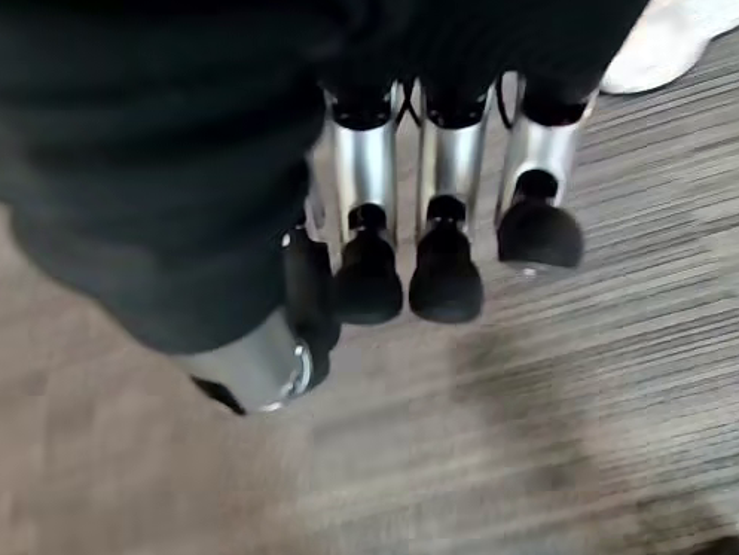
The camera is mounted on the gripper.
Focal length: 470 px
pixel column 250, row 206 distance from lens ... 80 millimetres.
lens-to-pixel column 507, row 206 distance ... 110 millimetres.
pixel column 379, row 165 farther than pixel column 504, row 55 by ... 40 millimetres.
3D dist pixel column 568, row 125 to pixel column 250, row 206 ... 68 millimetres.
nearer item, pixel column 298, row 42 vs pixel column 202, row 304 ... Pixel column 298, row 42.
